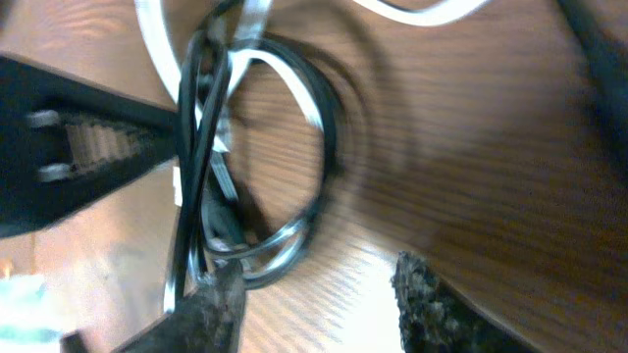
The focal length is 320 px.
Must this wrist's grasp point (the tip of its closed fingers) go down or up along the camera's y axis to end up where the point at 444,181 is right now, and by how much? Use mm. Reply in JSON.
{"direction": "up", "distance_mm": 33}

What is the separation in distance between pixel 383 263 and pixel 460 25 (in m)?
0.080

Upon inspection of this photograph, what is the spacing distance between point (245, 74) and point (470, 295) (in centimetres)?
13.7

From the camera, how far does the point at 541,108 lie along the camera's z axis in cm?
8.1

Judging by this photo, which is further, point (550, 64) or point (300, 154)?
point (300, 154)

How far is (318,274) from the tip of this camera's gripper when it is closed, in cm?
4.1

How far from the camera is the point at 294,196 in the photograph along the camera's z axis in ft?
0.466

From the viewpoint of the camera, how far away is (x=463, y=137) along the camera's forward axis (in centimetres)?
9.4

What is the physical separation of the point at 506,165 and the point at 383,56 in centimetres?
5.3

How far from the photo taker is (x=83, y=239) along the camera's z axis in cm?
40.1

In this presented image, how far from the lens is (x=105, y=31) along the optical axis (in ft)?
1.005

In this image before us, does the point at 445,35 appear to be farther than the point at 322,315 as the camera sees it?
No

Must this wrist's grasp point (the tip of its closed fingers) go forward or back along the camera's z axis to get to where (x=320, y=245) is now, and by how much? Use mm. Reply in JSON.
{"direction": "forward", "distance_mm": 38}

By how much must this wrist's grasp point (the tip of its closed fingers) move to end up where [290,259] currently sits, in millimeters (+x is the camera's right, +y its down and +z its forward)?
(-9, 2, 44)

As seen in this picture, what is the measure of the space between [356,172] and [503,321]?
0.211 feet

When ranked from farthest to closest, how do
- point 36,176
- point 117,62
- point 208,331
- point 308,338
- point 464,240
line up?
point 117,62 → point 308,338 → point 36,176 → point 464,240 → point 208,331

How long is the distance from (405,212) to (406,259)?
0.015 m

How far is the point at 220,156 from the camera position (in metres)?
0.179

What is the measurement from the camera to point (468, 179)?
0.307ft

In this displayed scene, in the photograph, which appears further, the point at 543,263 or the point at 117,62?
the point at 117,62

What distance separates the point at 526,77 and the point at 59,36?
566mm

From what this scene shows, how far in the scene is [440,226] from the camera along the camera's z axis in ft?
0.326

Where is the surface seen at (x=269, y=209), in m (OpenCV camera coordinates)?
(-0.020, 0.017, 0.154)

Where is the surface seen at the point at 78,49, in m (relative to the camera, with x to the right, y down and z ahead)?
(-0.277, -0.149, 0.375)

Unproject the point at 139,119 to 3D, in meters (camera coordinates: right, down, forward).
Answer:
(-0.079, -0.026, 0.146)

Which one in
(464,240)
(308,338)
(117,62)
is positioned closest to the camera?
(464,240)

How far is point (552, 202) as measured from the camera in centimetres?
8.0
